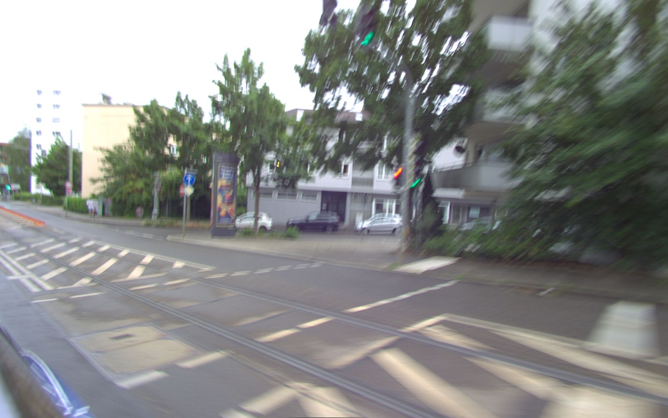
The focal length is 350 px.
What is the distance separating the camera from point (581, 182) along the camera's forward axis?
7777 millimetres

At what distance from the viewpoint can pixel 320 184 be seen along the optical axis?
111ft

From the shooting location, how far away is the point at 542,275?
9.95 metres

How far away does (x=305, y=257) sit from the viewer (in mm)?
12598

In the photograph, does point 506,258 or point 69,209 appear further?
point 69,209

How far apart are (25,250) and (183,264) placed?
325 inches

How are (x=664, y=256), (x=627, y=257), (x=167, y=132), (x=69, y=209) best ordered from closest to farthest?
(x=664, y=256) < (x=627, y=257) < (x=167, y=132) < (x=69, y=209)

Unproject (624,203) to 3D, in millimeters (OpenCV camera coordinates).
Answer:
(7326, -107, 8599)

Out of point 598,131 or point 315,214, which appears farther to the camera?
point 315,214

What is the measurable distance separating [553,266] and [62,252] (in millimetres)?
17019

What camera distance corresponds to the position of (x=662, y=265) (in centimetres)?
827

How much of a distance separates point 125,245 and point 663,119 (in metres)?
19.5

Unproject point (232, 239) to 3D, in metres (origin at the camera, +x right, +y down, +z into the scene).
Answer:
(-5.60, 1.79, 20.31)

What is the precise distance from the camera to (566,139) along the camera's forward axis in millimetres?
8783

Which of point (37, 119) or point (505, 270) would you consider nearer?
point (505, 270)

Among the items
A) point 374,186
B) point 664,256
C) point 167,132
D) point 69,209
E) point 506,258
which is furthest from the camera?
point 69,209

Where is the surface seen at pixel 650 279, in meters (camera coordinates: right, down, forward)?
(7.48, 1.62, 8.08)

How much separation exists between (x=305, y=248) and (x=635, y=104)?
40.3 feet

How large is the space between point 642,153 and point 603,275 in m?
2.95

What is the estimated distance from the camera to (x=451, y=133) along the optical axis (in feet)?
44.0

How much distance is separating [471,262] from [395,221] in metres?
18.8

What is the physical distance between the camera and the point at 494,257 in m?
11.1

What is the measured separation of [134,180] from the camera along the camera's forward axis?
35.2 meters
